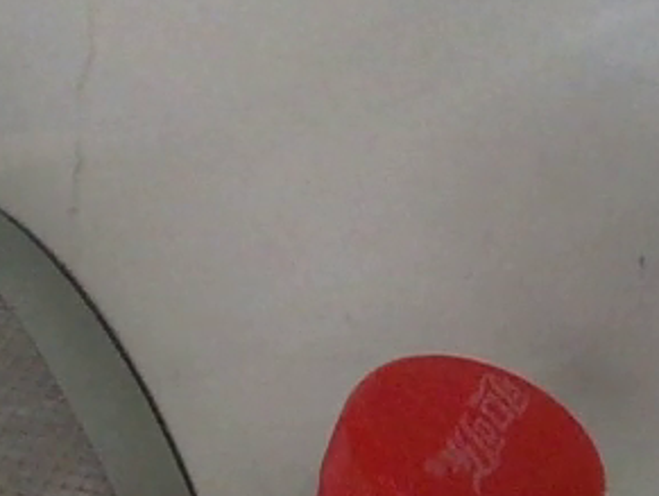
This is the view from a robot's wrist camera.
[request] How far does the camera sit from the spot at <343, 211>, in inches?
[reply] approx. 5.6 inches
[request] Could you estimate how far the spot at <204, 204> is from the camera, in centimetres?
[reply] approx. 16.7 centimetres
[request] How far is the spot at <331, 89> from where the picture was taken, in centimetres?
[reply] approx. 14.0 centimetres
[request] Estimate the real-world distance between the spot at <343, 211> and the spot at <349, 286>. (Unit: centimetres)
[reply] approx. 1.2 centimetres
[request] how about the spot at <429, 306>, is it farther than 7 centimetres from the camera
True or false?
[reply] true
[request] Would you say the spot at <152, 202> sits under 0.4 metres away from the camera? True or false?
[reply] true
